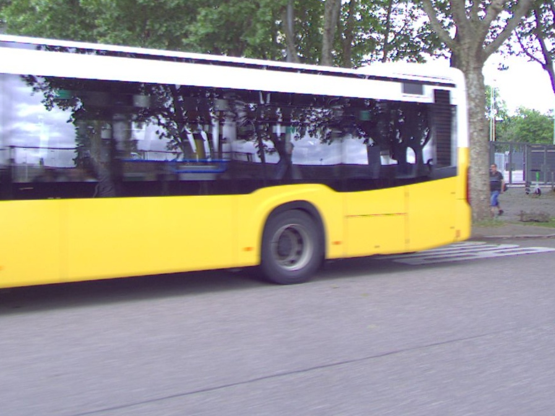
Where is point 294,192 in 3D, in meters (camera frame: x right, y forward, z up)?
(0.22, 8.08, 0.20)

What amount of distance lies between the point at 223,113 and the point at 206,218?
10.5ft

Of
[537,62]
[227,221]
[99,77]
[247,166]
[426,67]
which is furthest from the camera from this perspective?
[537,62]

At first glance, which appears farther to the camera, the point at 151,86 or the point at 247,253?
the point at 247,253

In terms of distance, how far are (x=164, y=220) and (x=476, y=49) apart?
38.0ft

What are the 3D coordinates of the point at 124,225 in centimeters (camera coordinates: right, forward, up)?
(-173, 687, -20)

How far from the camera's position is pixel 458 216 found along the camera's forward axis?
970 cm

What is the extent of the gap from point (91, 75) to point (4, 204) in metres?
1.64

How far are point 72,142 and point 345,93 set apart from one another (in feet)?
13.4

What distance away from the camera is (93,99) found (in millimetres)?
8752

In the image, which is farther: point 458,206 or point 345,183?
point 458,206

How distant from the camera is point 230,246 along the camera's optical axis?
760 centimetres

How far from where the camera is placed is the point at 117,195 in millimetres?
6847

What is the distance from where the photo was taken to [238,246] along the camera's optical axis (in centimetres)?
764

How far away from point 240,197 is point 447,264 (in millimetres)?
3601

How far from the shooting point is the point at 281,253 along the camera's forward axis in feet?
27.4

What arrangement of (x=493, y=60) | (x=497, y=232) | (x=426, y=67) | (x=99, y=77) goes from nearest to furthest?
(x=99, y=77) → (x=426, y=67) → (x=497, y=232) → (x=493, y=60)

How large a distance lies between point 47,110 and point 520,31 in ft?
89.9

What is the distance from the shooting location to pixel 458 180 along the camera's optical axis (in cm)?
967

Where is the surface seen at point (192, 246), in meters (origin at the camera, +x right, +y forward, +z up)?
(-1.02, 7.33, -0.44)

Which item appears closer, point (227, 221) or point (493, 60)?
point (227, 221)

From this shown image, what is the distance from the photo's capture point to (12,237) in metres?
6.27

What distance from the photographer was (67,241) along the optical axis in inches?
259
